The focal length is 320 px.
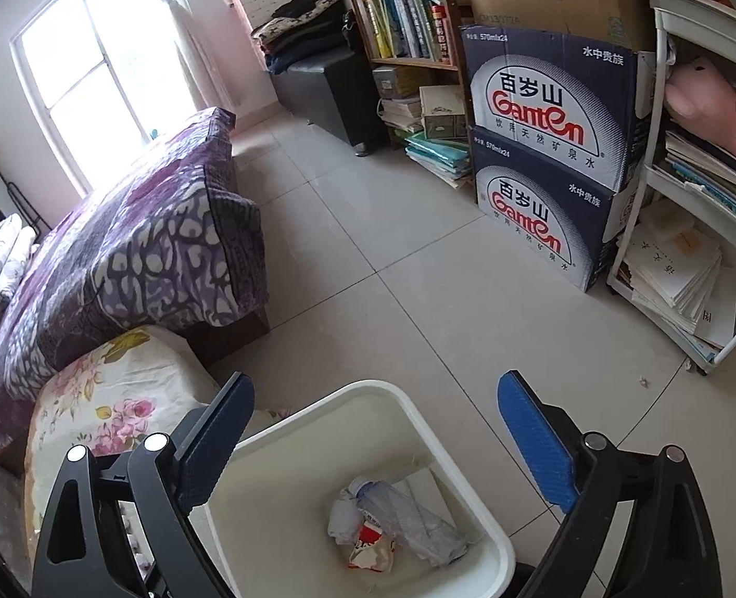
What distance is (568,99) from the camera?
1.154ft

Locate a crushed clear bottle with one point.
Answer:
[409, 522]

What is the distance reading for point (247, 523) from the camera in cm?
25.9

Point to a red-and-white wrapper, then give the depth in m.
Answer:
(370, 548), 0.337 m

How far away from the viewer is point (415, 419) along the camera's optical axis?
0.804 ft

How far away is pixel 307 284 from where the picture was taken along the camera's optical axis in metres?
0.779

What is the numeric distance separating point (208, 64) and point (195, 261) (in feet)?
6.838

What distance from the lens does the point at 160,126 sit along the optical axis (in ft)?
6.072

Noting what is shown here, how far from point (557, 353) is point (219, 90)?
2.424 metres

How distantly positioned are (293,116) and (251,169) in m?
0.755

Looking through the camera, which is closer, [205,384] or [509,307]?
[205,384]

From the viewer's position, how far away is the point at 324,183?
1.096 metres

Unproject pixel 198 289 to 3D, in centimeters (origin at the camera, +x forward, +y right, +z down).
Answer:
(47.4, -27.7, -1.4)

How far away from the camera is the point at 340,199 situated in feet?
3.263

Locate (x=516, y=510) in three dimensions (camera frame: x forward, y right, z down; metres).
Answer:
(0.368, 0.220, 0.321)

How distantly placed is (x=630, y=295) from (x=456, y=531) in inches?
20.14

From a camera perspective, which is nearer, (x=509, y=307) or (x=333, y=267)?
(x=509, y=307)

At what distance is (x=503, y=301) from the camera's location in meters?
0.603

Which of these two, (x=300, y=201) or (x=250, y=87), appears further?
(x=250, y=87)
